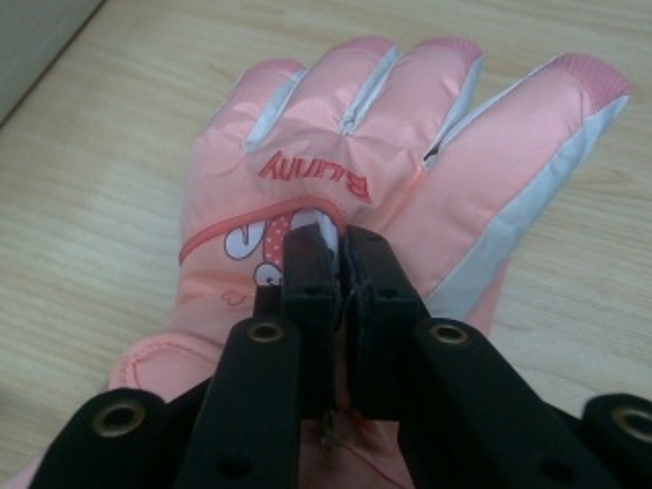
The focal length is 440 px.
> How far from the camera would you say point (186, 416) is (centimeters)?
6.2 centimeters
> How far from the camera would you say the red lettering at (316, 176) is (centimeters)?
12.6 centimeters
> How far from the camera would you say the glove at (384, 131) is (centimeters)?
13.5 centimeters
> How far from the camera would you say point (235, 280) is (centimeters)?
12.6 centimeters
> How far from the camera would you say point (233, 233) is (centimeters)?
13.0 centimeters
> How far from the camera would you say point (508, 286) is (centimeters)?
20.1 centimeters
